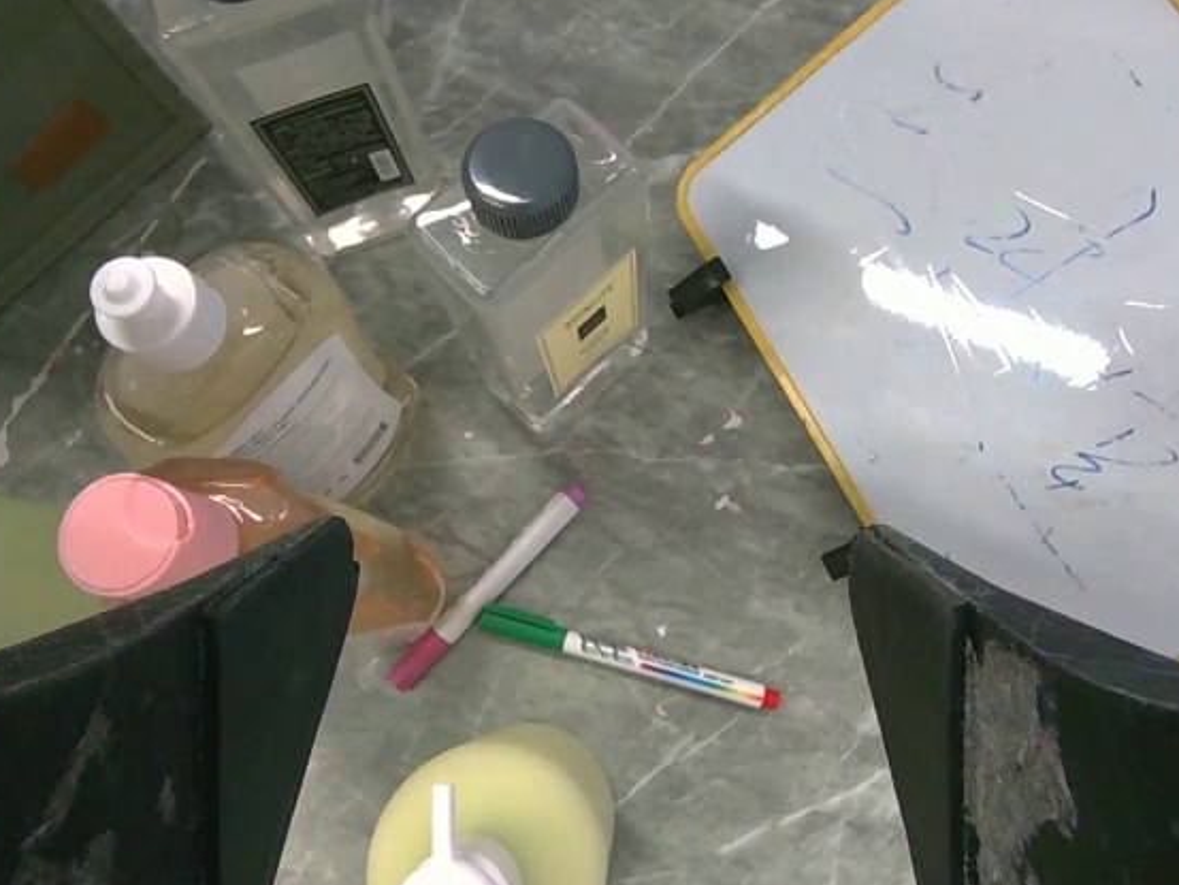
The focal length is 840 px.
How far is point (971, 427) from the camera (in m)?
0.356
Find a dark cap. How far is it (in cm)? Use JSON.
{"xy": [521, 173], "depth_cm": 25.2}
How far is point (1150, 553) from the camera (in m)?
0.326
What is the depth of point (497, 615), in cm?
38.5
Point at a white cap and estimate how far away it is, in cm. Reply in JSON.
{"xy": [160, 314], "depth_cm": 23.5}
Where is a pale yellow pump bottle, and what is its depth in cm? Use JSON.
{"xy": [487, 858], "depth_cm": 22.9}
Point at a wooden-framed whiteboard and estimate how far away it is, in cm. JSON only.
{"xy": [1005, 229], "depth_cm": 34.5}
